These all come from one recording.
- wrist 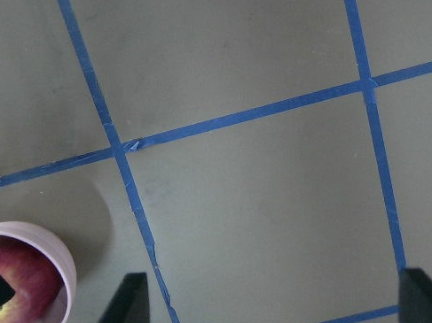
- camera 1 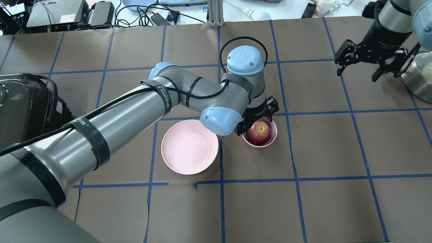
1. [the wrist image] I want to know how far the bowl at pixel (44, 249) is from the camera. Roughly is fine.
About 351 millimetres.
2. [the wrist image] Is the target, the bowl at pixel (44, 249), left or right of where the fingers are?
Left.
